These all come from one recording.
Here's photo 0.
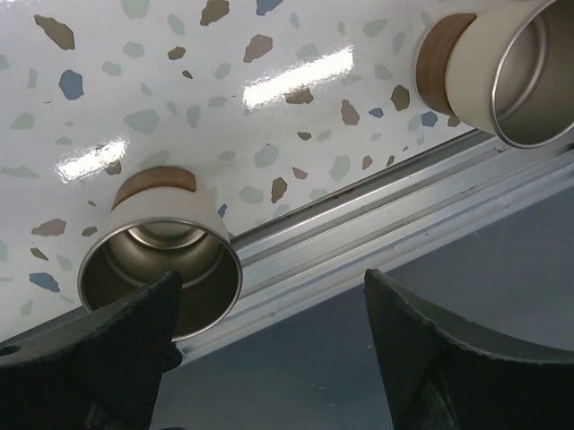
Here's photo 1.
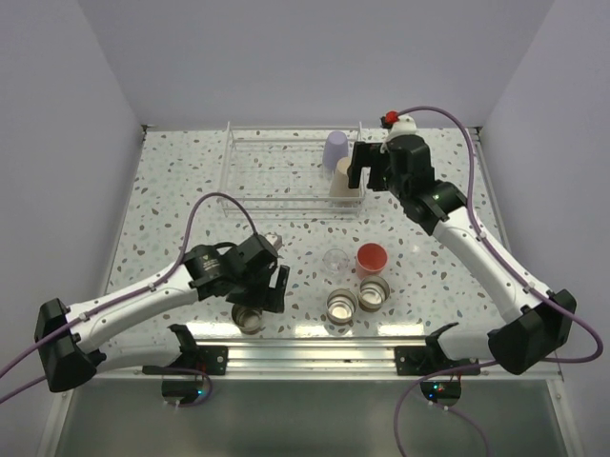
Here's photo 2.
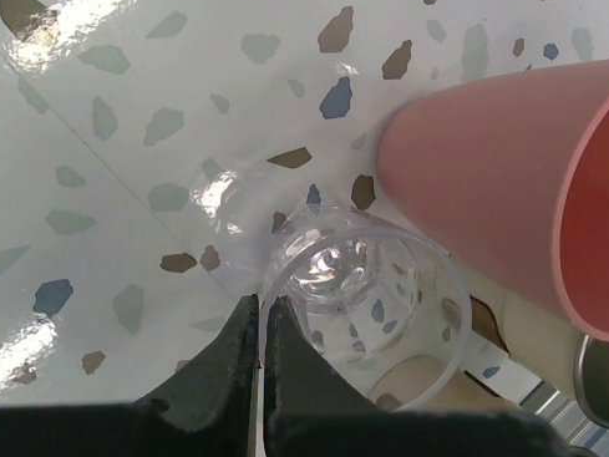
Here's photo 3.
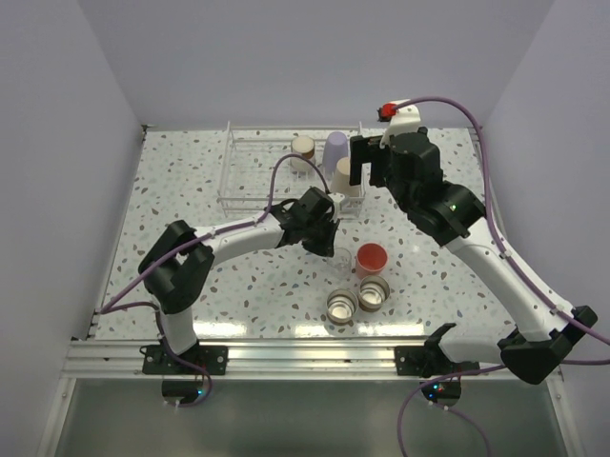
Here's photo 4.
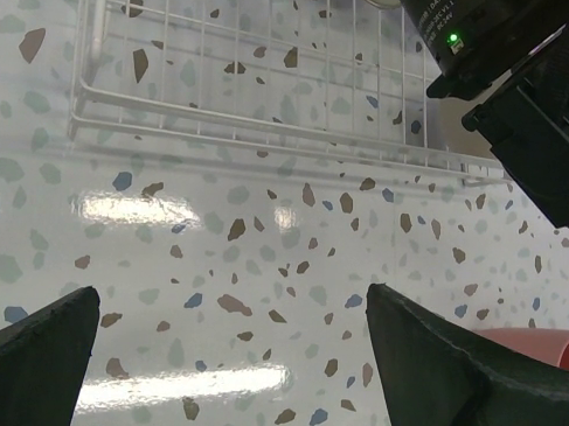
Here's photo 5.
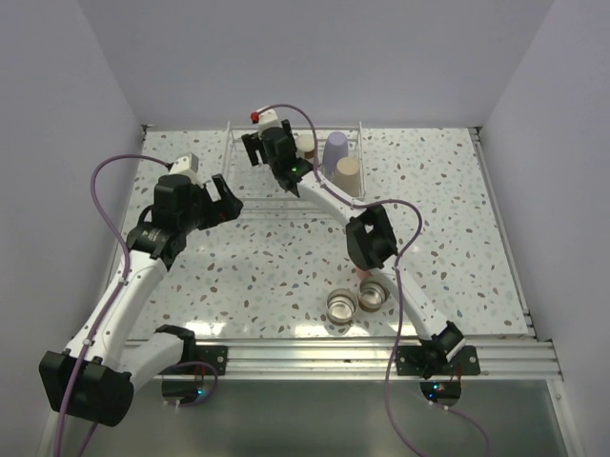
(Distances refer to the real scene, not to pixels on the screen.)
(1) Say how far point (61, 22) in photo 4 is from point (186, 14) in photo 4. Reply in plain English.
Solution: 9.6 cm or so.
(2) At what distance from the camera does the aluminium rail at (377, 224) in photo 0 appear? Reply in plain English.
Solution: I'd estimate 29.8 cm.
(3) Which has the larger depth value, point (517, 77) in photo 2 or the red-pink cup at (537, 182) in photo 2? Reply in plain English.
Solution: The more distant is point (517, 77) in photo 2.
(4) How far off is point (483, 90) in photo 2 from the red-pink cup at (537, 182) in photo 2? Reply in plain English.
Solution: About 5.3 cm, straight-line.
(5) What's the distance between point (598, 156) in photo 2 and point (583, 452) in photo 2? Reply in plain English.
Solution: It comes to 11.5 cm.
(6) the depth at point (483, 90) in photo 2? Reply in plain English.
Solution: Point (483, 90) in photo 2 sits about 16.1 cm away.
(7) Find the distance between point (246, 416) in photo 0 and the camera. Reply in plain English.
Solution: Maybe 37.2 cm.
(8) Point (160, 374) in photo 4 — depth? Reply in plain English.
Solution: It's roughly 32.6 cm from the lens.
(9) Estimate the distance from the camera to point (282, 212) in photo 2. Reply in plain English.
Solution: It's 20.3 cm away.
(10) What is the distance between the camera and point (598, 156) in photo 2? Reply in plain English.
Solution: Looks like 17.2 cm.
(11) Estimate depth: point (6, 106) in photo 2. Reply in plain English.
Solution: It's roughly 15.6 cm from the lens.
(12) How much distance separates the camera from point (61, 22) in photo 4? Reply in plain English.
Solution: The depth is 31.6 cm.
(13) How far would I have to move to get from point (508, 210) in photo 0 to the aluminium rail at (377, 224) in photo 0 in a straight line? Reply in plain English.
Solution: ~14.1 cm
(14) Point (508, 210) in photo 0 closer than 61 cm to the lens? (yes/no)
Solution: Yes
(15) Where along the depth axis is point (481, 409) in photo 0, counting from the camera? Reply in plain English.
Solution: The depth is 6.1 cm.
